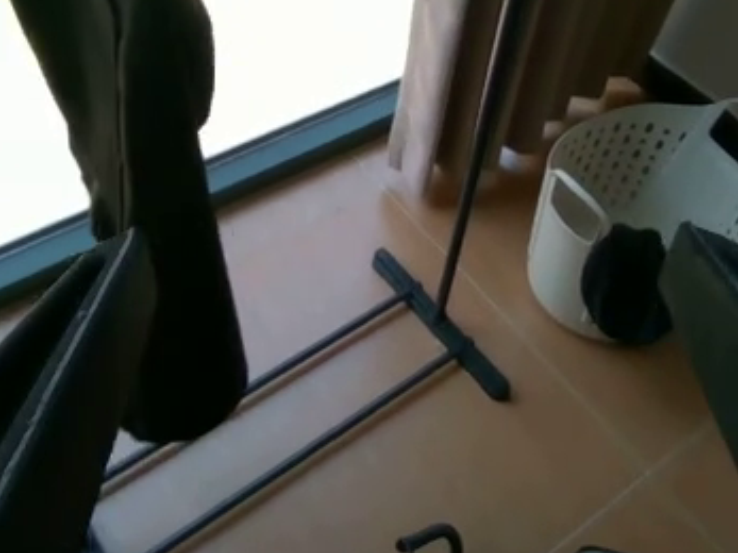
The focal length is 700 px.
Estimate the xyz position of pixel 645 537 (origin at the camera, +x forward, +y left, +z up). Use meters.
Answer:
(1.150, -0.459, -0.434)

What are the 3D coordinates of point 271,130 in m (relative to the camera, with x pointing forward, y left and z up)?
(1.542, 0.219, 0.324)

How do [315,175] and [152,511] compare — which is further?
[315,175]

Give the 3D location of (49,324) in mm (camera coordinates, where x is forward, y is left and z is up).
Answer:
(171, 80, -12)

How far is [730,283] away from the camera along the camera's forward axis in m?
0.181

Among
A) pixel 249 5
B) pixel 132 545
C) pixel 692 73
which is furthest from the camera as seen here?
pixel 692 73

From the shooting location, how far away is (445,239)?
146.4 centimetres

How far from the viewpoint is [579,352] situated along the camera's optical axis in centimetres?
134.9

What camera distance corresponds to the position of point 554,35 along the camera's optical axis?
1.365m

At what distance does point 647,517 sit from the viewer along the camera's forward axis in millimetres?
1168

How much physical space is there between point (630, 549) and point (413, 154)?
84.0 centimetres

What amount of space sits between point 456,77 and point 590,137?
0.282 metres

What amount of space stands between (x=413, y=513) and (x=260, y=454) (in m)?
0.267

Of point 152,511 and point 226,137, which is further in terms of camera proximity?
point 226,137

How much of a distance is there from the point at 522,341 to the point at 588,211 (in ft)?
0.951

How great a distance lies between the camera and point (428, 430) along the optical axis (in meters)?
1.208

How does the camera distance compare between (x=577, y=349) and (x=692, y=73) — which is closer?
(x=577, y=349)

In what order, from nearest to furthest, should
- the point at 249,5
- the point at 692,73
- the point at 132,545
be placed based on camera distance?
the point at 132,545 → the point at 249,5 → the point at 692,73

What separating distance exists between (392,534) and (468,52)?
86.5 cm

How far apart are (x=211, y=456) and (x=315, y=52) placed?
878 millimetres

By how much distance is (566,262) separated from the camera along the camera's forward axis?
1.227m

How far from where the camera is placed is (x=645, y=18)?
5.365ft

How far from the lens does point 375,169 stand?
1535mm
